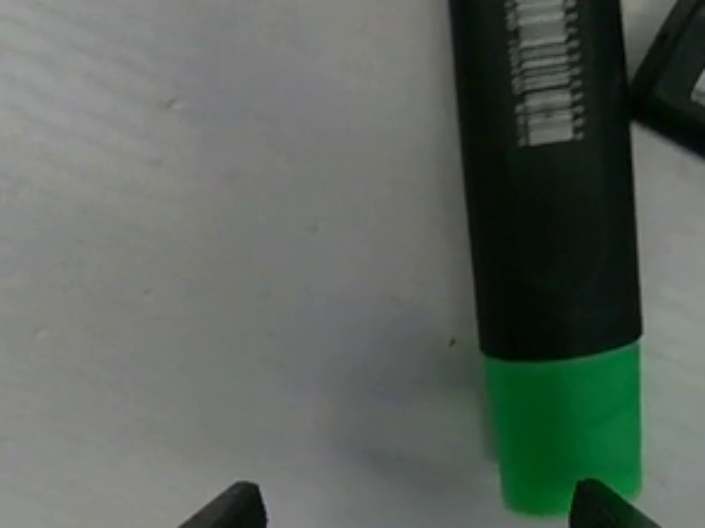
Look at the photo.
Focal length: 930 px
Query: From where this photo was taken, how far away is point (55, 225) in inches?
Result: 6.3 inches
Query: From where this photo was taken, how far away is point (380, 45) in inches?
Result: 5.8 inches
Query: From where this photo was taken, how far away is point (178, 173) in inches?
Result: 6.1 inches
Query: From where this photo was taken, how far away is point (656, 258) in inches?
Result: 6.2 inches
Query: From where this photo was taken, how far away is point (616, 269) in inches?
Result: 5.7 inches
Query: From where this photo was taken, how far away is point (564, 364) in inches?
Result: 5.8 inches
Query: So how far away from us is point (203, 206) in this picture in inches?
Result: 6.2 inches
